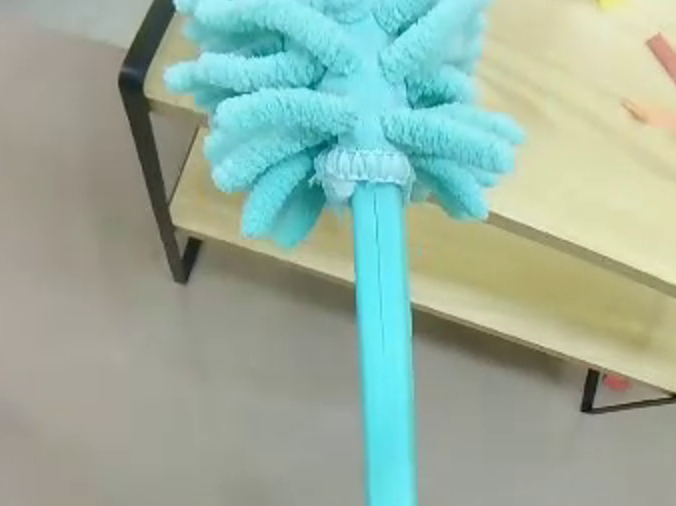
Depth comparison between pixel (611, 463) and the fluffy teal duster @ (337, 35): which is farther? Reply in plain English.
I think pixel (611, 463).

I want to know how far pixel (97, 363) is from the camera. (in inches) Reply in plain English.
23.3 inches, roughly.

Which is nearer in depth, pixel (221, 17) or pixel (605, 53)? Reply in plain English.
It's pixel (221, 17).

Out of pixel (505, 477) and pixel (155, 23), which is closer in? Reply in plain English.
Pixel (155, 23), it seems.

How far away does pixel (397, 249) sit from the point where this was shot? (in inches) Reply in plain English.
Pixel (397, 249) sits about 4.9 inches away.

Could you work out the distance between pixel (397, 249) and pixel (221, 17)? (in inches) Reply in plain English.
2.1 inches

